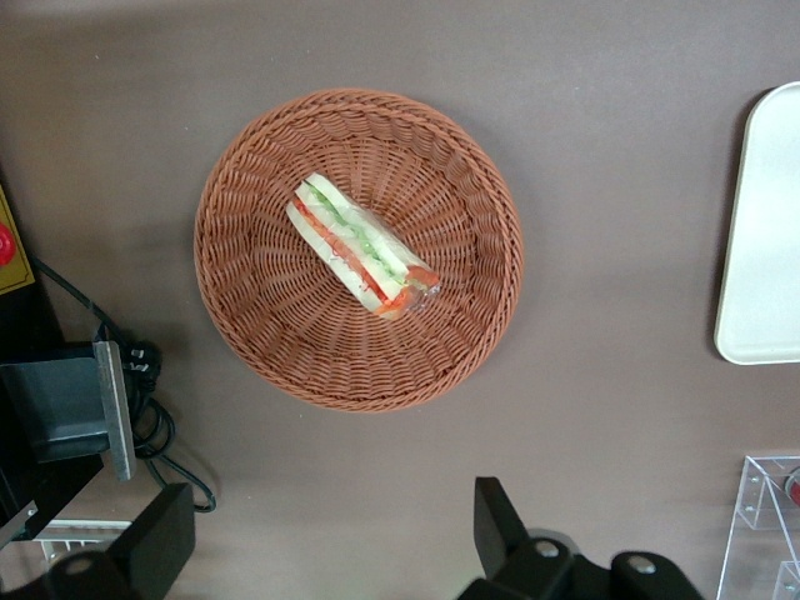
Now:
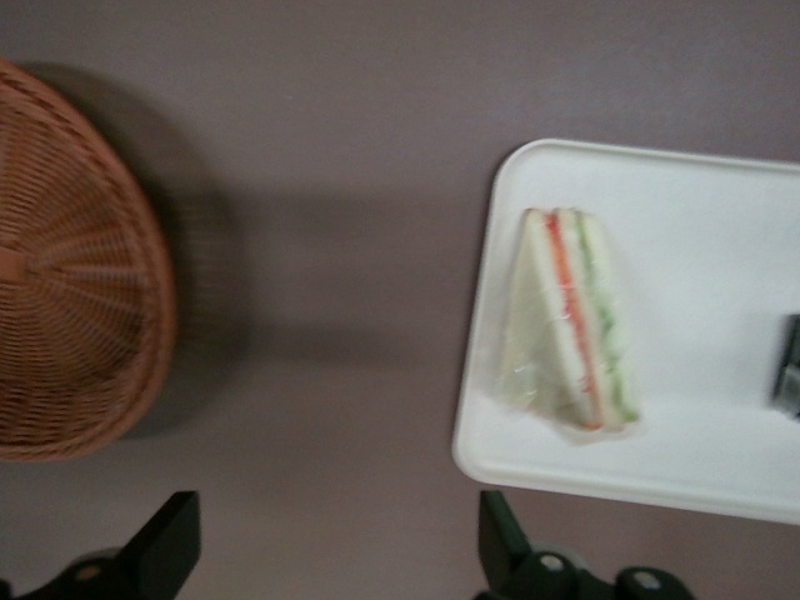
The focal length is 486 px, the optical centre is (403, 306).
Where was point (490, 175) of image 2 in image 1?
[736, 121]
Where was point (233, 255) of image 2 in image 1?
[532, 220]
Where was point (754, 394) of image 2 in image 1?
out of view
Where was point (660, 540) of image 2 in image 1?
out of view
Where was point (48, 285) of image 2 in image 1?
hidden
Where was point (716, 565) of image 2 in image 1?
out of view
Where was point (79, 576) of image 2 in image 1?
on the gripper
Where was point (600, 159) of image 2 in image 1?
out of view
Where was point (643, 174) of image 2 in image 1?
out of view
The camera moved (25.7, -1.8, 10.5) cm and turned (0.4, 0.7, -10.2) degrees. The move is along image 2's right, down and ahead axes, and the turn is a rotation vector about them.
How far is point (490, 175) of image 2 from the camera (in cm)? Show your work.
Same point in image 1: (736, 121)
Lens distortion: small
Corrected for the turn = (736, 121) rotated by (-0.4, -0.7, 10.2) degrees = (753, 187)
Shift in x = 753 - 490 = 263 px
Pixels from centre = 753 - 403 = 350 px
Depth = (focal length × move right - pixels from centre × move ahead) / shift = (486 × 25.7 - 350 × 10.5) / 263 = (12490.2 - 3675) / 263 = 8815.2 / 263 = 33.5 cm
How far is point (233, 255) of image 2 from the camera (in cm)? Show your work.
Same point in image 1: (532, 220)
Lens distortion: small
Corrected for the turn = (532, 220) rotated by (-0.4, -0.7, 10.2) degrees = (538, 247)
Shift in x = 538 - 233 = 305 px
Pixels from centre = 538 - 403 = 135 px
Depth = (focal length × move right - pixels from centre × move ahead) / shift = (486 × 25.7 - 135 × 10.5) / 305 = (12490.2 - 1417.5) / 305 = 11072.7 / 305 = 36.3 cm
